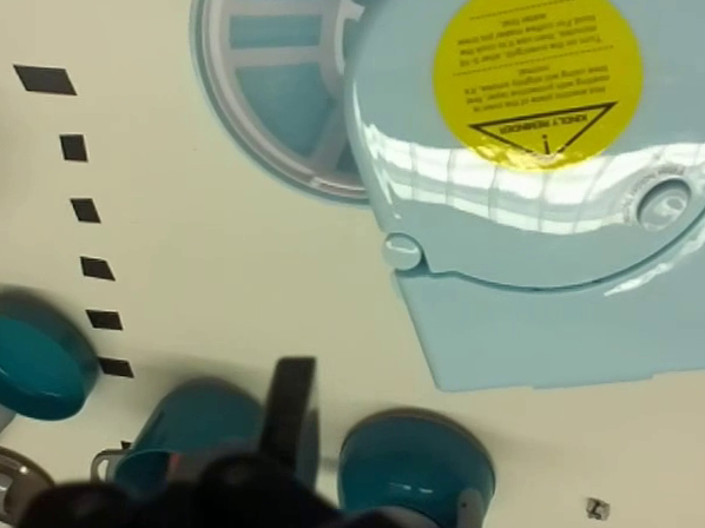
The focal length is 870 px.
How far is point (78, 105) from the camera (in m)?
0.57
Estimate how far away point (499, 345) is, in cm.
33.6
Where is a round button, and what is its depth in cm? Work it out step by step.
Location: (665, 200)
Edges: (639, 221), (689, 187)
Apparent size = √((689 − 639)² + (221 − 187)²) = 60 px
True size ≈ 1.9 cm
Distance = focal length × true size ÷ apparent size = 870 × 1.9 ÷ 60 = 27.6 cm
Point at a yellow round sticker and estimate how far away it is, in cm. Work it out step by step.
Location: (540, 57)
Edges: (434, 73), (643, 73)
Apparent size = 643 − 434 = 209 px
True size ≈ 6.4 cm
Distance = focal length × true size ÷ apparent size = 870 × 6.4 ÷ 209 = 26.6 cm
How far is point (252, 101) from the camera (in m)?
0.33
